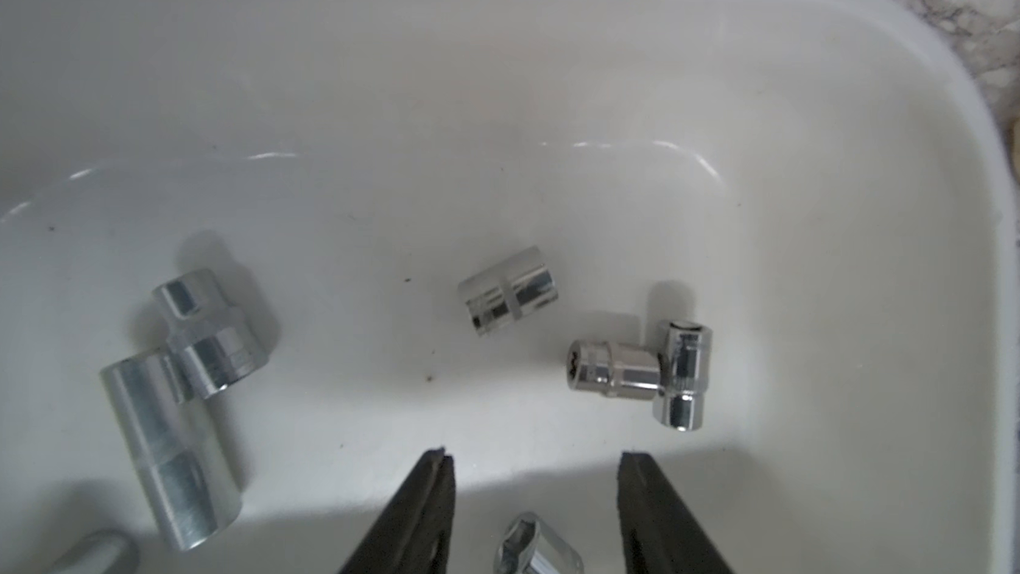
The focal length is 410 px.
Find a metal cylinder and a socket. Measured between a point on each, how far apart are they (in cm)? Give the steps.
Metal cylinder: pixel (80, 562), depth ≈ 11.4 cm
Socket: pixel (538, 562), depth ≈ 13.1 cm
Gap across the image ≈ 13.0 cm
Depth gap = 13.1 − 11.4 = 1.7 cm
Total distance = √(gap across the image² + depth gap²) = √(13.0² + 1.7²) = 13.1 cm
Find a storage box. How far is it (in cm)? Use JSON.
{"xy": [766, 87], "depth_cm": 9.1}
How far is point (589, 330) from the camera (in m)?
0.134
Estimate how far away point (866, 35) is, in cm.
7.3
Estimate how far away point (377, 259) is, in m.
0.121
